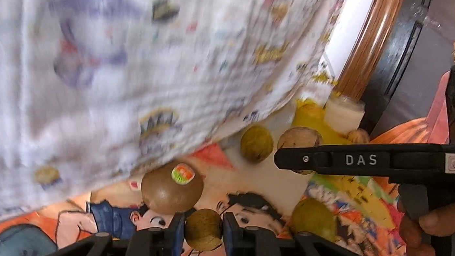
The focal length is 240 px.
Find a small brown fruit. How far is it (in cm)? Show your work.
Location: (172, 187)
Edges: (144, 202), (201, 176)
Apparent span = √((201 - 144)² + (202 - 176)²) = 63 px
Actual span ≈ 6.0 cm
Depth = focal length · actual span / apparent span = 240 · 6.0 / 63 = 22.9 cm
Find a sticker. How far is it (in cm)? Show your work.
Location: (182, 174)
Edges: (175, 166), (189, 181)
Apparent span = √((189 - 175)² + (181 - 166)²) = 21 px
Actual span ≈ 1.9 cm
Depth = focal length · actual span / apparent span = 240 · 1.9 / 21 = 21.7 cm
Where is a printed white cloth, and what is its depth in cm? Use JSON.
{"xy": [93, 58], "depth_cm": 9.6}
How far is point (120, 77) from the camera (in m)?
0.11
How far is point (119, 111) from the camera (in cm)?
12.7
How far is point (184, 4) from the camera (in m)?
0.11
